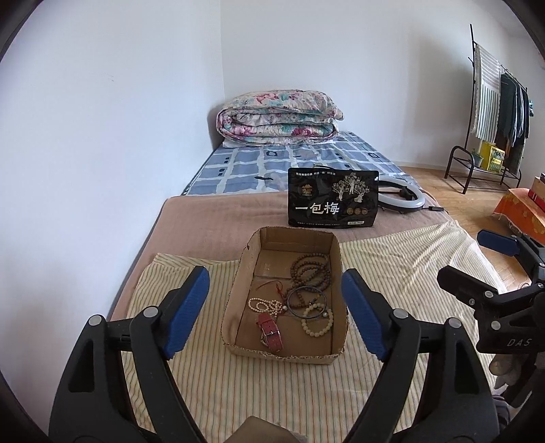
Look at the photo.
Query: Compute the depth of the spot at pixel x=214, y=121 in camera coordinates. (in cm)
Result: 118.9 centimetres
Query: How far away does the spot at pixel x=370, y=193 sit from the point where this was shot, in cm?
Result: 49.3 centimetres
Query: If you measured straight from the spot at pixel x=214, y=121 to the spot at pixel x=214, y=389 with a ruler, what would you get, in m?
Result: 1.311 metres
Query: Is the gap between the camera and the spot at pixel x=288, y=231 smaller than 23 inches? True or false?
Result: true
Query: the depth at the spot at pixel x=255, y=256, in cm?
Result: 43.1 centimetres
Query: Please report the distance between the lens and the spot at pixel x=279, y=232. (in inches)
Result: 17.4 inches
